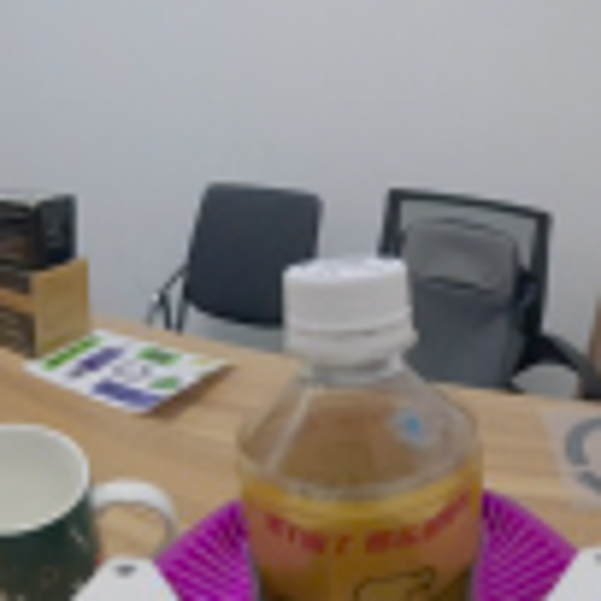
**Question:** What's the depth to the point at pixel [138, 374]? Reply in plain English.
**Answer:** Close to 51.7 centimetres.

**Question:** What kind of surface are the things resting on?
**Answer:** A light wood table

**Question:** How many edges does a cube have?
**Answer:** 12

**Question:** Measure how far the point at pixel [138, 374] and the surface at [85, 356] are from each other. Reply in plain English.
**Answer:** That's roughly 7.6 centimetres.

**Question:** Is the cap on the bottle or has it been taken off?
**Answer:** It's on

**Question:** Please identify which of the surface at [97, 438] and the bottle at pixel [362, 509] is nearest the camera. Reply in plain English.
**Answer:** The bottle at pixel [362, 509] is closer to the camera.

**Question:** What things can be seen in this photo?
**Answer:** A bottle, a mug, a purple basket or tray, a colourful printed sheet, boxes, a table and chairs

